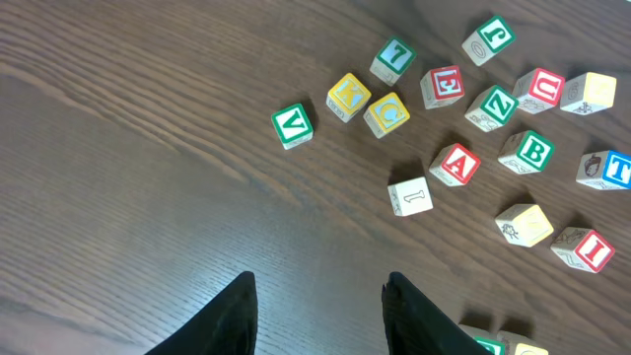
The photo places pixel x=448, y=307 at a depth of 31.5 cm.
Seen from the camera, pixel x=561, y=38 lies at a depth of 34.3 cm.
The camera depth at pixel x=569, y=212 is 32.7 cm.
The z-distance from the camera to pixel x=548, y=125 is 33.4 cm.
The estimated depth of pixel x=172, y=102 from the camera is 32.1 cm.
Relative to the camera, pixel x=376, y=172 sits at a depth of 32.3 cm.
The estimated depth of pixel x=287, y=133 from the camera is 29.2 cm.
